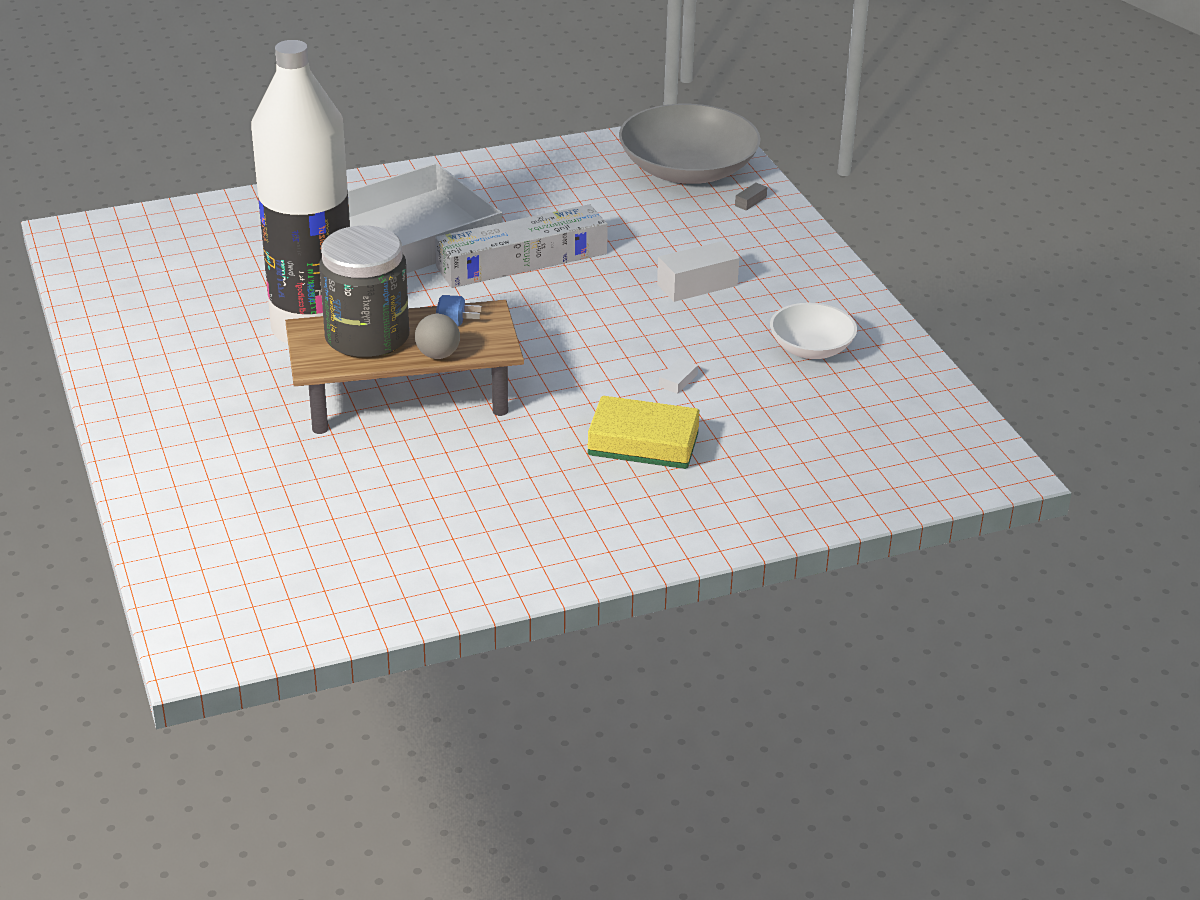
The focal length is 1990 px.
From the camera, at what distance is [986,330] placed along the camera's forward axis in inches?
148.63

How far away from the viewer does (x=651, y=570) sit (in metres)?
1.750

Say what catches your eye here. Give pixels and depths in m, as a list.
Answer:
- sponge (643,432): 1.867 m
- jar (364,291): 1.837 m

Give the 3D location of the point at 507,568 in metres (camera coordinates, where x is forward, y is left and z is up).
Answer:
(1.749, 0.081, -0.104)

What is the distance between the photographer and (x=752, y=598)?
3143 mm

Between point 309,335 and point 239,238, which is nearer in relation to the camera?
point 309,335

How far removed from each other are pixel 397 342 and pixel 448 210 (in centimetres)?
39.2

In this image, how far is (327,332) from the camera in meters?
1.888

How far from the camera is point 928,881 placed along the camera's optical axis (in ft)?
8.804

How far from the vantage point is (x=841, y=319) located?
6.710 feet

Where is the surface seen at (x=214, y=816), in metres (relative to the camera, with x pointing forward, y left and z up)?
(2.754, 0.534, -0.508)

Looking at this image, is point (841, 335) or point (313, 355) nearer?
point (313, 355)

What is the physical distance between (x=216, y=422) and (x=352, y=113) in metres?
2.631

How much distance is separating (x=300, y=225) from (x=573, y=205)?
0.423m

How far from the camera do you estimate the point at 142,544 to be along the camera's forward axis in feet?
5.796

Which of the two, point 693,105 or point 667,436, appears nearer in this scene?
point 667,436

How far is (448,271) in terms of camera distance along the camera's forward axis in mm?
2111

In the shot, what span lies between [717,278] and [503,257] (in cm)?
22.9
